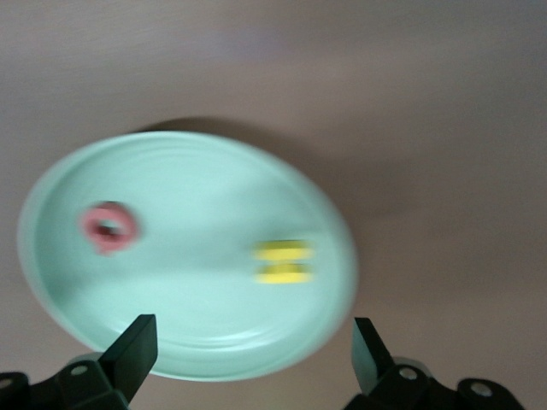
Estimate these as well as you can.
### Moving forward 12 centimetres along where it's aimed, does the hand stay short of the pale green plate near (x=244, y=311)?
No.

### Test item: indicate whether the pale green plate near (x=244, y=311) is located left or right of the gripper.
Easy: left.

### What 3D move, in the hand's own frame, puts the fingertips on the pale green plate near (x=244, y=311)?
Move the gripper 1.4 centimetres left, 2.2 centimetres down and 8.3 centimetres forward.

